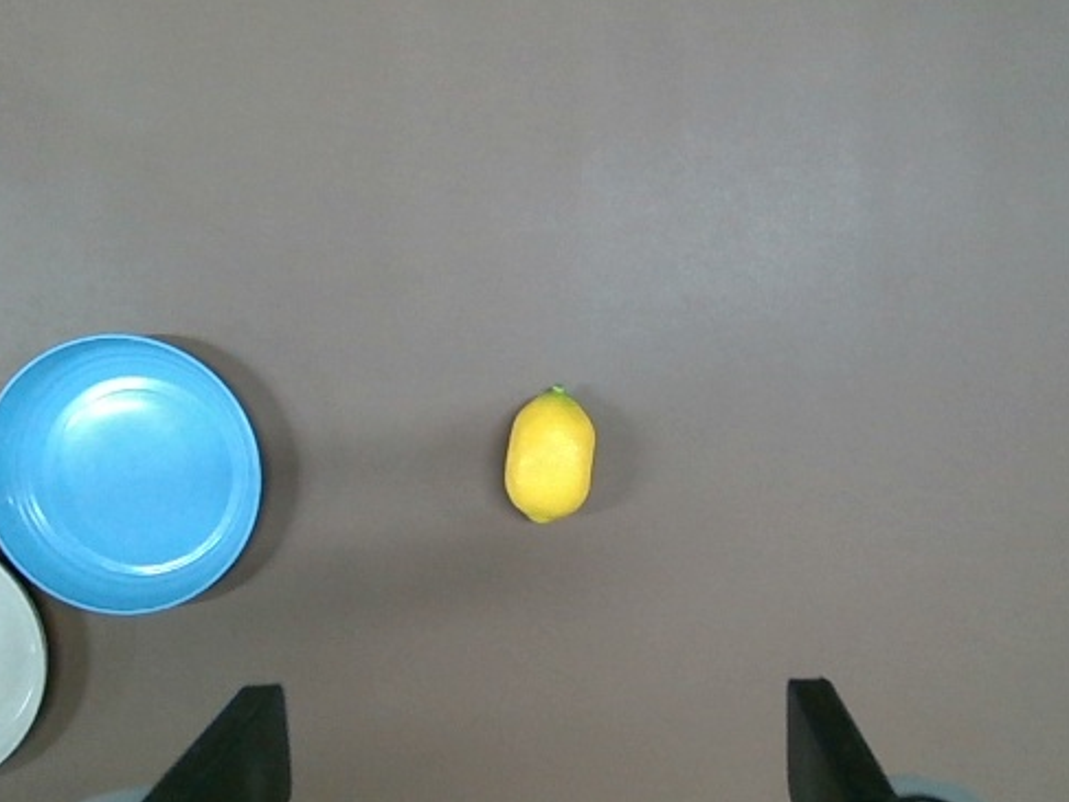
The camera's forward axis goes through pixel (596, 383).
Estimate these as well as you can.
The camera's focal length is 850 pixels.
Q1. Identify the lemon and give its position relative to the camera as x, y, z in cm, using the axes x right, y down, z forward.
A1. -2.7, 3.2, 54.7

